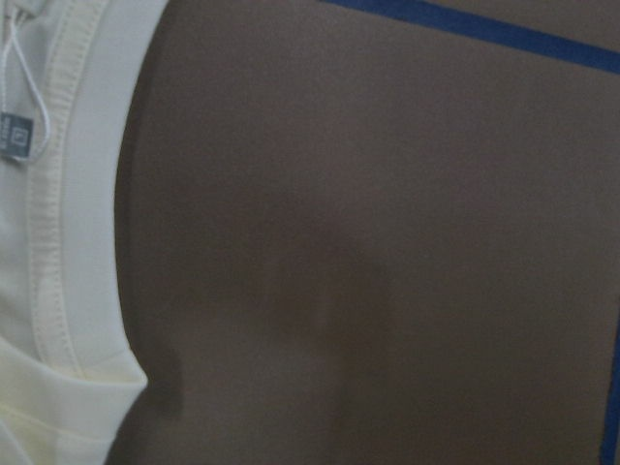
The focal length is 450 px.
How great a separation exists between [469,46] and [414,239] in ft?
0.284

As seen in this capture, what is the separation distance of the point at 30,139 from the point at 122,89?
0.035 m

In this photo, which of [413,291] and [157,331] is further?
[413,291]

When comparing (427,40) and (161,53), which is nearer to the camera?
(161,53)

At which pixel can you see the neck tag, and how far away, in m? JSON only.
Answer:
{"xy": [15, 133], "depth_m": 0.149}

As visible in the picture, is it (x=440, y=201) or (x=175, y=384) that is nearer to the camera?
(x=175, y=384)

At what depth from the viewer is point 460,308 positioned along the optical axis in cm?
19.7

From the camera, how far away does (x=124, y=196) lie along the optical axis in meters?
0.162

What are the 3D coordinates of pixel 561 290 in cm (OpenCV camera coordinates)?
(11.7, 2.8, 21.0)

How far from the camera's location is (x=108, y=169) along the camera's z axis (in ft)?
0.521

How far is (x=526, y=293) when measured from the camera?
20.5 centimetres

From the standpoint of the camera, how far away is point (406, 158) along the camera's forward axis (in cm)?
18.8

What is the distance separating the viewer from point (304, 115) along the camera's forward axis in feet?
0.578

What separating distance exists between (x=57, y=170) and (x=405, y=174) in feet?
0.430

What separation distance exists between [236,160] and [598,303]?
0.604 ft

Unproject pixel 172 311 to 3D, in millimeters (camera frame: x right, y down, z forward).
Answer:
(-52, 30, 168)

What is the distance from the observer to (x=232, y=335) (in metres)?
0.174

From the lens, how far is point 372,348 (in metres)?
0.188
